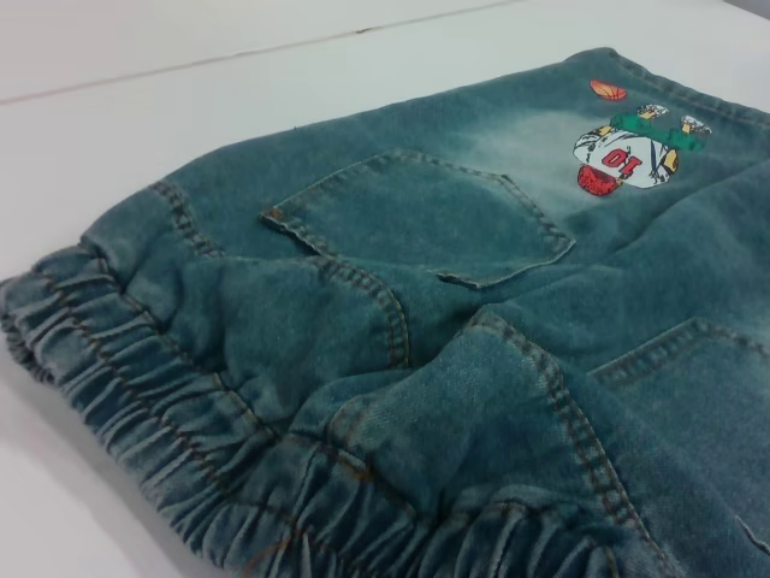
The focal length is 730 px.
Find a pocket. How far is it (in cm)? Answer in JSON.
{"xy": [421, 216], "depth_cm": 37.1}
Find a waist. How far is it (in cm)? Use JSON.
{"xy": [146, 410], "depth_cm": 25.9}
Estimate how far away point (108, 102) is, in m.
0.40
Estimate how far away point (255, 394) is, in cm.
27.0
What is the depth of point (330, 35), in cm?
53.1
